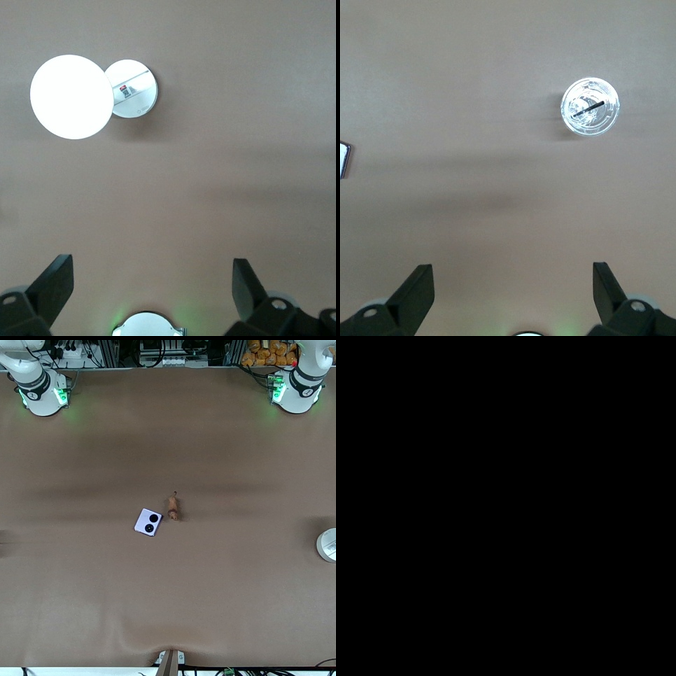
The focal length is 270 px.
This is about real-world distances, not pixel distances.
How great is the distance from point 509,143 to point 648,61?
0.344 m

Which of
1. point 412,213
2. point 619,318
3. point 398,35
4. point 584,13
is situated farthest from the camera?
point 412,213

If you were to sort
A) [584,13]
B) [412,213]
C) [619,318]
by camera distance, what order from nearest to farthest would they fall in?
[619,318] → [584,13] → [412,213]

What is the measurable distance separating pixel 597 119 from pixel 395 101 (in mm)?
447

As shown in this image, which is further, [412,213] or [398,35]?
[412,213]

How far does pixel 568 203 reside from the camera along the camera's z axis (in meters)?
0.624

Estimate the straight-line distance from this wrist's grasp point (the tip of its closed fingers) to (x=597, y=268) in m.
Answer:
0.050

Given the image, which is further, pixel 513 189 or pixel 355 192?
pixel 355 192

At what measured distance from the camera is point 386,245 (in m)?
0.701

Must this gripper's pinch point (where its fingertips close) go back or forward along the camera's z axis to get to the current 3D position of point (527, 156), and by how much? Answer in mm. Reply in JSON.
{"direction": "forward", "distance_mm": 452}

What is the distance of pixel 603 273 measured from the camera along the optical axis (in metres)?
0.129

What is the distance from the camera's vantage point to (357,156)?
2.180 ft

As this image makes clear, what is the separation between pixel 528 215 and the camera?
64.1cm

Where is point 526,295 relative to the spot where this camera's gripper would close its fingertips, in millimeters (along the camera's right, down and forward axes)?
(44, 261, 517)

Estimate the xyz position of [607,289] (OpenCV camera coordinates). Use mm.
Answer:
(44, 54, 116)

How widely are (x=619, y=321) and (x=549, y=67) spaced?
1.821 feet

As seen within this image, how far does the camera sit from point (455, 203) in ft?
2.157

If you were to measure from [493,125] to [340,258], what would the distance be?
524mm

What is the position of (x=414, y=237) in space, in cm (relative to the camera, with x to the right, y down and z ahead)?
(-22.9, 17.0, 68.7)

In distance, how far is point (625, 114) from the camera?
0.572 metres

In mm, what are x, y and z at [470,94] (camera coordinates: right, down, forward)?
(-81, -163, 606)

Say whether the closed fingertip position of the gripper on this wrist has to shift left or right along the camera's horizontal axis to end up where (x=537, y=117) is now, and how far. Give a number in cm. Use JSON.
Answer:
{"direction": "right", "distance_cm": 6.3}

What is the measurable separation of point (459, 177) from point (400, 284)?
329 mm

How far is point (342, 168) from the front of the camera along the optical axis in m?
0.658

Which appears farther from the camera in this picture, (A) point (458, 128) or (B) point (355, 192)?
(B) point (355, 192)

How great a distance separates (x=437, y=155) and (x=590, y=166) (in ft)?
1.162

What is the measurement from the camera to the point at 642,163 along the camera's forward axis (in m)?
0.587
